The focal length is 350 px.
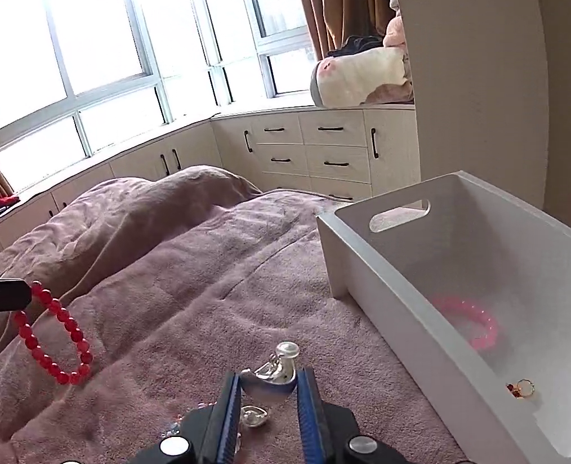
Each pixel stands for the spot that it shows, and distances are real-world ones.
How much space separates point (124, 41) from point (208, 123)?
40.82 inches

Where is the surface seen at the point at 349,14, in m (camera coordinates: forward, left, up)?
(1.529, -0.336, 1.148)

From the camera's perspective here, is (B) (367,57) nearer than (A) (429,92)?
No

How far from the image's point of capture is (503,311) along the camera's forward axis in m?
0.292

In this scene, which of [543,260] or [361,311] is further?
[361,311]

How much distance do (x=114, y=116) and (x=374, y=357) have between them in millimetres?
2516

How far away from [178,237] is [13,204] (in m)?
1.588

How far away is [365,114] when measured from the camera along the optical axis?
1.357 meters

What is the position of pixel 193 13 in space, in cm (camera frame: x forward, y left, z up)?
(245.5, 73.5, 190.1)

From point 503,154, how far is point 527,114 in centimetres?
13.5

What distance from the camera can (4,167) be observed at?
167.0 cm

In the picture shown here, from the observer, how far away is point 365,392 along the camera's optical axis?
251 millimetres

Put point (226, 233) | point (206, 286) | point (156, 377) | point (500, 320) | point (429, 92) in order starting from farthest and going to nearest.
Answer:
point (429, 92) > point (226, 233) > point (206, 286) > point (156, 377) > point (500, 320)

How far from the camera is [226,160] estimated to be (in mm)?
2138

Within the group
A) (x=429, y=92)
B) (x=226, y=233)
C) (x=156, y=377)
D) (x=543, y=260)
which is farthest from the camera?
(x=429, y=92)

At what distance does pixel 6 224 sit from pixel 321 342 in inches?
67.42

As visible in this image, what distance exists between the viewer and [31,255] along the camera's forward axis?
0.757 metres

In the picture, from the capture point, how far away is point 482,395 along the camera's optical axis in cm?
13.2

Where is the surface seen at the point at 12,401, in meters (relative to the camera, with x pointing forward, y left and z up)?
(0.287, 0.337, -0.190)

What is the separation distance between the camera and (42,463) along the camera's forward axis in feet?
0.722

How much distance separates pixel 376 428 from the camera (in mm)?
221

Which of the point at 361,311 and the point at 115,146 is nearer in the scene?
the point at 361,311

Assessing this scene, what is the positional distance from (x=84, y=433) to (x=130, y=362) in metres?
0.103
